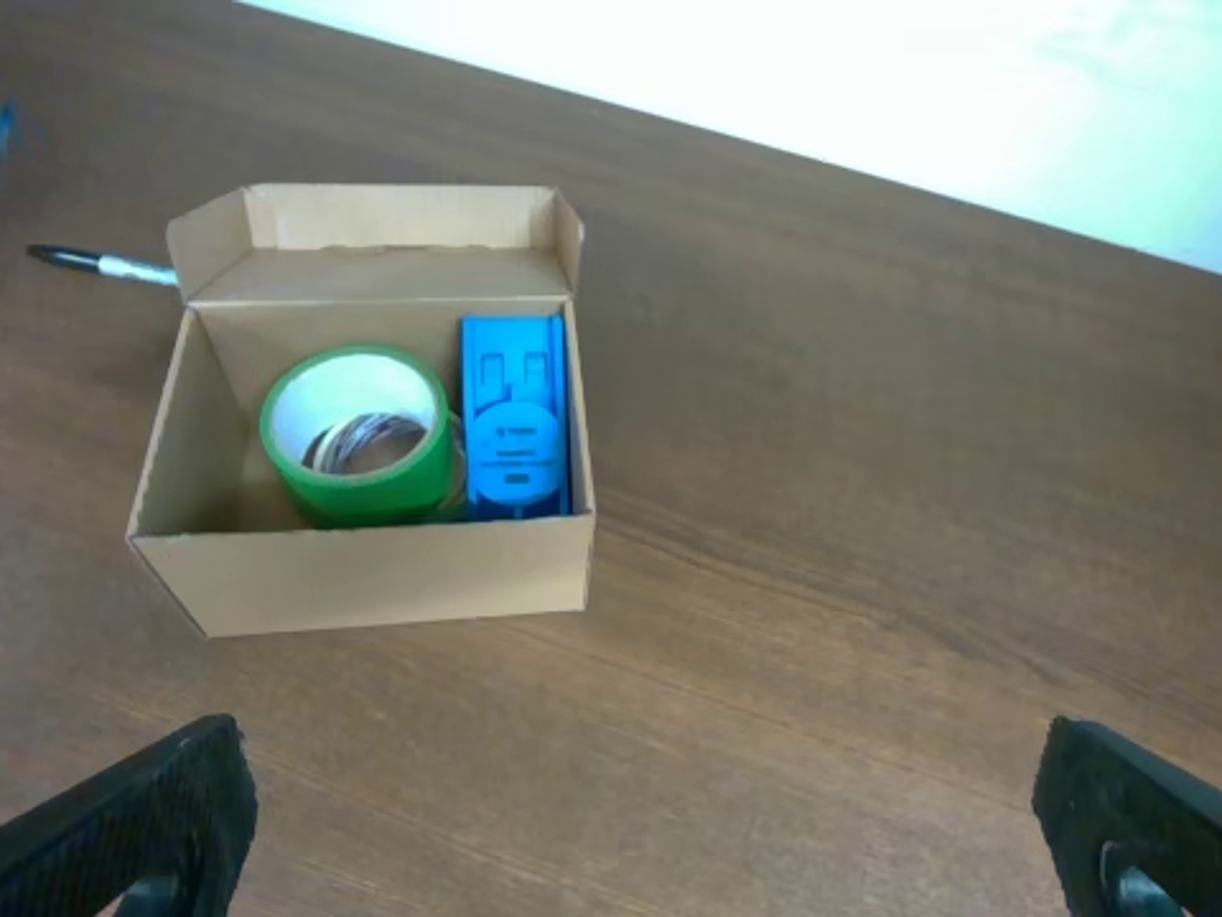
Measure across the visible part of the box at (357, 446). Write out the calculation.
True span ≈ 24.4 cm
Opposite edges: (346, 188), (366, 625)
Span in pixels = √((366 − 346)² + (625 − 188)²) = 437 px
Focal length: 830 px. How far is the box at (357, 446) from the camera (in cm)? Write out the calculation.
Depth = focal length × true span ÷ span in pixels = 830 × 24.4 ÷ 437 = 46.3 cm
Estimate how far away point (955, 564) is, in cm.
48.9
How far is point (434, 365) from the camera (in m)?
0.45
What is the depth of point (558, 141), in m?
0.69
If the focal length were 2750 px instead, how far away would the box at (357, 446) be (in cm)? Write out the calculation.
Depth = focal length × true span ÷ span in pixels = 2750 × 24.4 ÷ 437 = 153.5 cm
